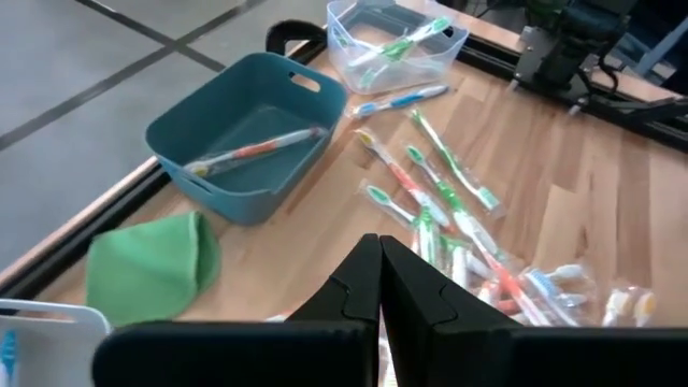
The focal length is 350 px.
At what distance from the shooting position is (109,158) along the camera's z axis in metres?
1.42

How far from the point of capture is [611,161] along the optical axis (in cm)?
51.9

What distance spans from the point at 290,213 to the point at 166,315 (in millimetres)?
157

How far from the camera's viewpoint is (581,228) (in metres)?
0.43

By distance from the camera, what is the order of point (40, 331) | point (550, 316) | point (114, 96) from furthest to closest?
point (114, 96)
point (550, 316)
point (40, 331)

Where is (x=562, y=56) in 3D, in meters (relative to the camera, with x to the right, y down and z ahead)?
(0.348, -0.225, 0.554)

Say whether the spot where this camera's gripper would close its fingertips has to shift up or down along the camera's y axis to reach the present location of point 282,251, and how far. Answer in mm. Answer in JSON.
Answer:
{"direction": "down", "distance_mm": 38}

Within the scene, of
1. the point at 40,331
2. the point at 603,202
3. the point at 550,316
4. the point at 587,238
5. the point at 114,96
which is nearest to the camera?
the point at 40,331

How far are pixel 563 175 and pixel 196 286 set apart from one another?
0.49m

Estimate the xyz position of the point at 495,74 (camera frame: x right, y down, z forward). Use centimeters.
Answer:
(26.5, -21.7, 61.7)

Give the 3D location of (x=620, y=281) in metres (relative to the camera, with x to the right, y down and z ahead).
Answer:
(0.316, 0.097, 0.395)

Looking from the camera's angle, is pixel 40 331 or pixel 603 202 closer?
pixel 40 331

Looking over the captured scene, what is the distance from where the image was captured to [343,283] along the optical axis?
2.87 inches

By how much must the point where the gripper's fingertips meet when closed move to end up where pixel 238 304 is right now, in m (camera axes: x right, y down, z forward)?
(-0.112, 0.083, 0.218)

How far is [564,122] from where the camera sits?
563 millimetres

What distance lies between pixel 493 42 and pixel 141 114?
153.9 cm

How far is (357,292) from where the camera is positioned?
69 mm

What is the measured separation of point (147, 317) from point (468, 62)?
2.032 ft

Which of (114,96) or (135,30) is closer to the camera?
(114,96)

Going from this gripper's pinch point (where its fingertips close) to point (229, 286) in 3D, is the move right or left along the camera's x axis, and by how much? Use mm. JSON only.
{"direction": "left", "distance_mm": 123}

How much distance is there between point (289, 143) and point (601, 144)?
0.48m

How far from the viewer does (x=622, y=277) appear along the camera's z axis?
0.40 meters

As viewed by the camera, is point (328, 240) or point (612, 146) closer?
point (328, 240)

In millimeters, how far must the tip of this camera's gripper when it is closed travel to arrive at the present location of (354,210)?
299

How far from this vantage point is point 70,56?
1760 millimetres

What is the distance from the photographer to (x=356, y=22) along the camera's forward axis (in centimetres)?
63.8

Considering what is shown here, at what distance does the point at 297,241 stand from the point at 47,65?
6.770ft
